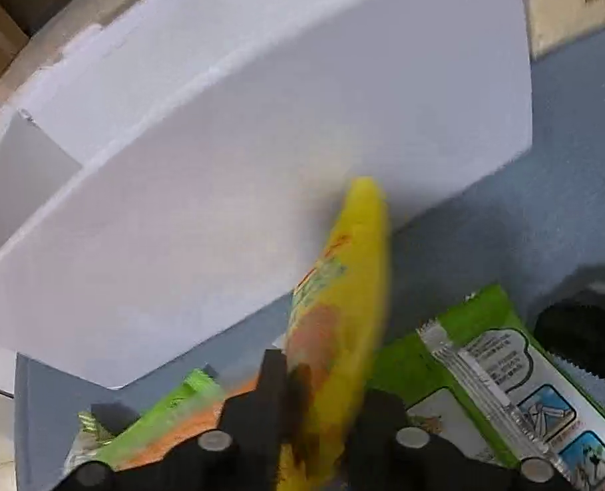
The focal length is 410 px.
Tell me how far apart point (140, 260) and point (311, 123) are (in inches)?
3.33

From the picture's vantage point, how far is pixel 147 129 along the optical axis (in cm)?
11.6

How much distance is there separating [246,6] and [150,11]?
0.239 feet

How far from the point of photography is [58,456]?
0.217 m

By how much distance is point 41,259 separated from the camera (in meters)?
0.134

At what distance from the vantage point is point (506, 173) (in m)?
0.189

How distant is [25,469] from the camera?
225mm

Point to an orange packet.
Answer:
(187, 427)

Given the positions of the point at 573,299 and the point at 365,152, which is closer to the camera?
the point at 573,299

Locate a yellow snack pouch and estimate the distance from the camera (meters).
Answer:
(347,301), 0.118 meters

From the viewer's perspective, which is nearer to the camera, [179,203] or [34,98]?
[179,203]

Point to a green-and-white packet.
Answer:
[540, 420]

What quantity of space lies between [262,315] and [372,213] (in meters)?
0.090

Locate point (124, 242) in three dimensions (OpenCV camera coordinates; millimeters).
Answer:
(-67, -1, 144)

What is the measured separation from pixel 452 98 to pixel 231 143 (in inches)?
3.43

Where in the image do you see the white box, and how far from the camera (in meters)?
(253,141), 0.133 meters

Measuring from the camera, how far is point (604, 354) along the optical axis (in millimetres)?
97

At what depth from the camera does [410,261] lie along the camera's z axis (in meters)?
0.188

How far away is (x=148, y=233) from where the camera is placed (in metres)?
0.145

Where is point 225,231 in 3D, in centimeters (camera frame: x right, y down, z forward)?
(-3.0, -0.5, 15.9)

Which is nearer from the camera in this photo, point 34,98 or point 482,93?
point 482,93
